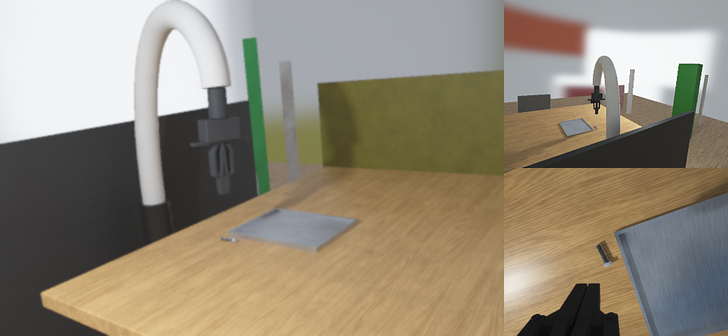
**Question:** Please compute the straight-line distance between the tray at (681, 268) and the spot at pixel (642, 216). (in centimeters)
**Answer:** 11 centimeters

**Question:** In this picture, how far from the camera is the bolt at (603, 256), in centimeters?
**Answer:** 22 centimeters

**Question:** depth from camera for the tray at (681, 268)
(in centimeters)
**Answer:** 23 centimeters

